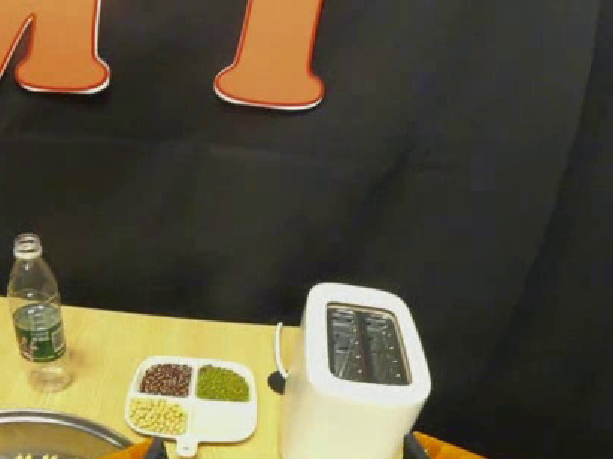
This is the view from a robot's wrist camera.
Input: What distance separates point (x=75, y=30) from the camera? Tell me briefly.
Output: 22.5 in, roughly.
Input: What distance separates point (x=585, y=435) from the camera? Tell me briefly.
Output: 26.6 in, roughly.
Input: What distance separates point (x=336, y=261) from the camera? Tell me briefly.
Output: 30.9 in, roughly.
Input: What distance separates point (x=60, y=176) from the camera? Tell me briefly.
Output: 25.7 in, roughly.
